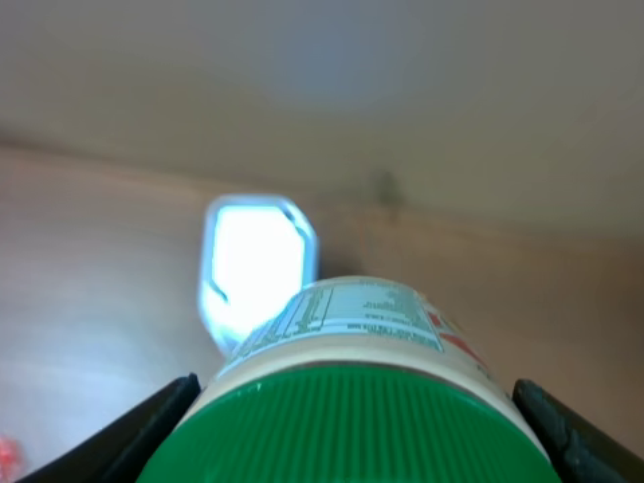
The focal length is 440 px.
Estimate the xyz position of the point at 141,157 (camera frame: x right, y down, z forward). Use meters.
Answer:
(-0.220, -0.103, 0.551)

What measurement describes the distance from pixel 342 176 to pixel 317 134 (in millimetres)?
67

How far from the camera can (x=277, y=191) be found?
1.703 feet

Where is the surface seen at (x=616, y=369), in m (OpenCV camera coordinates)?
(0.276, 0.120, 0.384)

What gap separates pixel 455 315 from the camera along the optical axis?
1.391ft

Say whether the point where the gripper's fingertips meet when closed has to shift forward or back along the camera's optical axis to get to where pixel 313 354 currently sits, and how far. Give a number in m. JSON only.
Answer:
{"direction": "back", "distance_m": 0.024}

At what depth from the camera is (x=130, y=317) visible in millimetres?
452

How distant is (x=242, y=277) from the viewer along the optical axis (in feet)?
1.266

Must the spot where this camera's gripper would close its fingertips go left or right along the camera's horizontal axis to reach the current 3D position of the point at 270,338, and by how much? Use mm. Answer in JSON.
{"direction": "left", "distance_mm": 17}

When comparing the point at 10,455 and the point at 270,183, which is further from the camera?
the point at 270,183

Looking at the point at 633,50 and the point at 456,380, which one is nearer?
the point at 456,380

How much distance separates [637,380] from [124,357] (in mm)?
484

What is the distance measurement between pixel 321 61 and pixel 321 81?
2.1 cm

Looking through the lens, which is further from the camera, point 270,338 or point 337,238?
point 337,238

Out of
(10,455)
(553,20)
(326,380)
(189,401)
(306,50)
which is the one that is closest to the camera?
(326,380)

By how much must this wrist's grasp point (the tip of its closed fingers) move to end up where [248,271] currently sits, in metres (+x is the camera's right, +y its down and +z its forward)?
(-0.070, -0.008, 0.292)

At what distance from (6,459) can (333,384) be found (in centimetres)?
45.7

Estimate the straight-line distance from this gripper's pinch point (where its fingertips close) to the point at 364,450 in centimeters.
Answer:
4.1

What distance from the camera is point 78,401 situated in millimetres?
413

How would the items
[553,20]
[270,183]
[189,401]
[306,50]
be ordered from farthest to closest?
[270,183] > [306,50] > [553,20] > [189,401]

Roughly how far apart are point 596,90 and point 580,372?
25.0 cm

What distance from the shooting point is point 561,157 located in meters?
0.380

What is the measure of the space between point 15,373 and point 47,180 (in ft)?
0.778

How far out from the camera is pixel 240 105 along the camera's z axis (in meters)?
0.428

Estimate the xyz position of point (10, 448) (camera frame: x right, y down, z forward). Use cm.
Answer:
(-26.9, 18.0, 39.7)

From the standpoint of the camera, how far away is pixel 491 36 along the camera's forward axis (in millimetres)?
299

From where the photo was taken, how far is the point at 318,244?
47.8 centimetres
